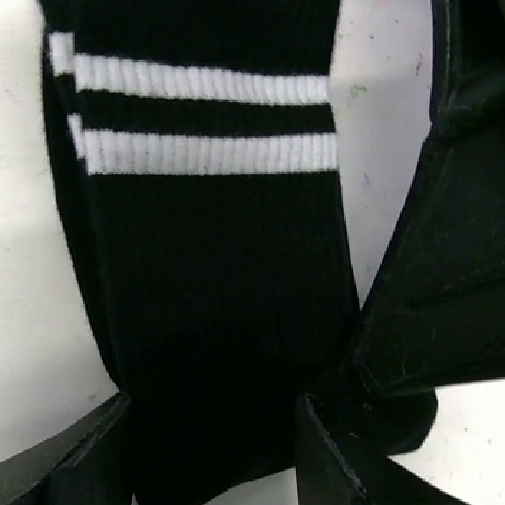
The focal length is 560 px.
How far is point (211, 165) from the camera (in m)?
0.158
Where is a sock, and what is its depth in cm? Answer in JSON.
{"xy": [190, 126], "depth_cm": 15.4}
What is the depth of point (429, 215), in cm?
13.5
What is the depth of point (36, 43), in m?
0.144
